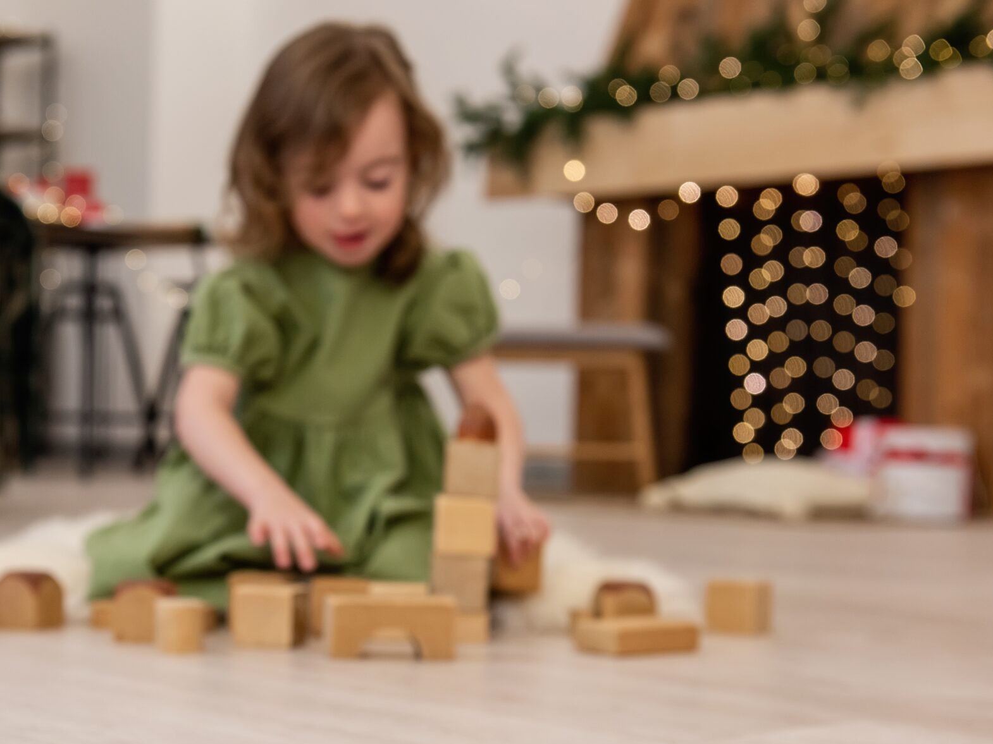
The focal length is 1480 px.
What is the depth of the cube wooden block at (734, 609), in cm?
135.7
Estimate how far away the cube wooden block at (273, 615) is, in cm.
121.4
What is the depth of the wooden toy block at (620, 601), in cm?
132.0
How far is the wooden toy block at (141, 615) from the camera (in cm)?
122.8
